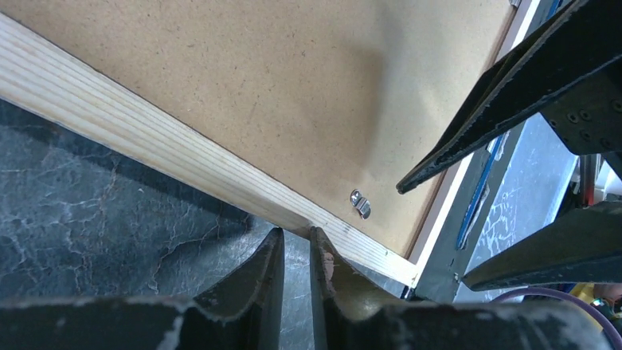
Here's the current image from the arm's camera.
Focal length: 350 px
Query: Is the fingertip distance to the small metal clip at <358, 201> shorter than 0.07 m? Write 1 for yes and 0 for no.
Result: 1
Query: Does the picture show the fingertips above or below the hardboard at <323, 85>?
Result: below
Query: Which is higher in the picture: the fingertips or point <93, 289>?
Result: the fingertips
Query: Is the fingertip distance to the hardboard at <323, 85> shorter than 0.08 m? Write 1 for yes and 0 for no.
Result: 1
